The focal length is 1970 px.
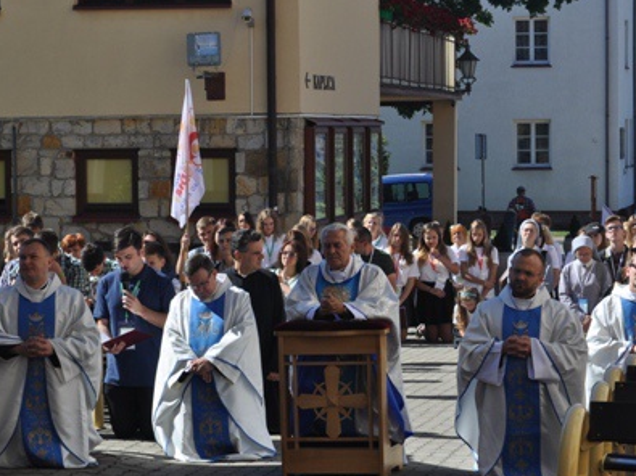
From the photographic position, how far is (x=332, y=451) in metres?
13.5

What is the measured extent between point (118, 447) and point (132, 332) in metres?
0.96

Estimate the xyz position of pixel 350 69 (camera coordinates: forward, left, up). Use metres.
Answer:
(29.59, -0.48, 2.53)

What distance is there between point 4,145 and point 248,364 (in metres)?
12.7

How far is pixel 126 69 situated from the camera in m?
26.3

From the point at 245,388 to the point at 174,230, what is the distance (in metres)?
11.6

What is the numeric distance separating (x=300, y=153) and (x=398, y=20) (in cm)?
928

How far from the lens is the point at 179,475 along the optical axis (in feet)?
45.7

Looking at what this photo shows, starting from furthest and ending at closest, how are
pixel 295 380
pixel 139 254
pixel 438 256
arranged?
pixel 438 256, pixel 139 254, pixel 295 380

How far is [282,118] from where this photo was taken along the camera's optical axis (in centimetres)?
2618

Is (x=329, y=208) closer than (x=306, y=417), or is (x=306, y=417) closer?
(x=306, y=417)

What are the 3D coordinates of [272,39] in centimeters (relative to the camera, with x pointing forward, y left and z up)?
(2606, 60, 264)

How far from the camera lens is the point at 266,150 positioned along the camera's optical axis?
26085 millimetres

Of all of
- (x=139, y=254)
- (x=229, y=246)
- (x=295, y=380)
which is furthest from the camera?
(x=229, y=246)

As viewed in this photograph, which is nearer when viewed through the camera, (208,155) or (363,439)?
(363,439)

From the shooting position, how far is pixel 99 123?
26.4m

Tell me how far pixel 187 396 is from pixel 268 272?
1605mm

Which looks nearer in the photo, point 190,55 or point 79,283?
point 79,283

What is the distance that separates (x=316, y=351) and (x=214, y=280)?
157 centimetres

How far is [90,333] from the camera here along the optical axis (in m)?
14.4

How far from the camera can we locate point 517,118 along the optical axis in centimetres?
5984

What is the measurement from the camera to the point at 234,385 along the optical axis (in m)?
14.7

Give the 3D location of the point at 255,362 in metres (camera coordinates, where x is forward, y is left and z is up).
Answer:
(14.82, 0.47, -0.94)
